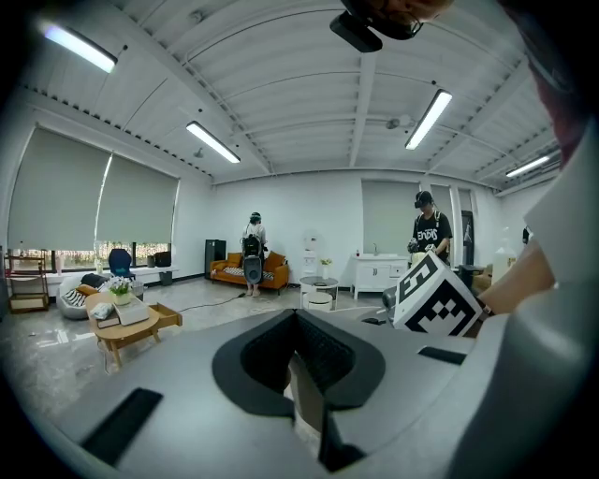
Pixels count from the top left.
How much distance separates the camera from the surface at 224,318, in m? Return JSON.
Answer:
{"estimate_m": 1.60}
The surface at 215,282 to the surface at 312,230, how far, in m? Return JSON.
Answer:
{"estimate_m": 2.58}
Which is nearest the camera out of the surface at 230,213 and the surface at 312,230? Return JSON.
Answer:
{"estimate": "surface at 312,230"}
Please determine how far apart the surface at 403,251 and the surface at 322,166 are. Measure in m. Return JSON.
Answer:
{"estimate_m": 2.61}
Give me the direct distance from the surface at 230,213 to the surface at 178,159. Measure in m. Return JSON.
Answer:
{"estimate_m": 1.88}
